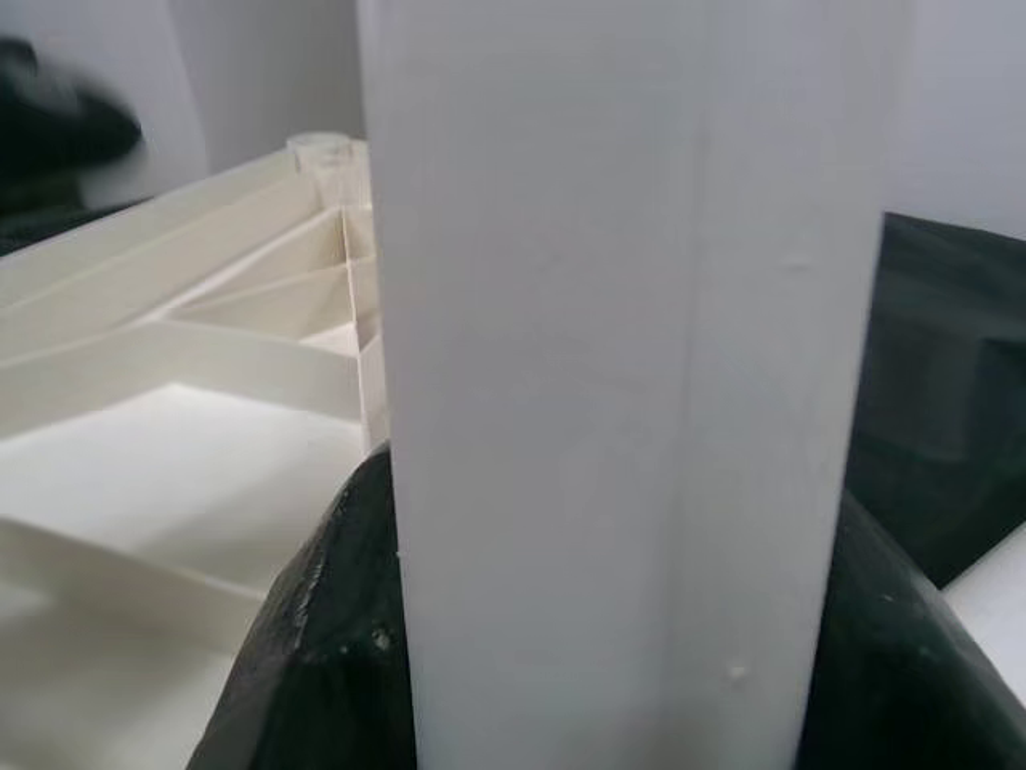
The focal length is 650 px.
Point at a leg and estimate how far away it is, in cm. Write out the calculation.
Pixel: (626, 403)
Edges: (390, 385), (856, 385)
Apparent size = 856 − 390 = 466 px
Real size ≈ 4.0 cm
Depth = focal length × real size / apparent size = 650 × 4.0 / 466 = 5.6 cm
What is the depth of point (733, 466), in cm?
5.5
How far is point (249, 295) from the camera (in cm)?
37.2
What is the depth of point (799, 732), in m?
0.060
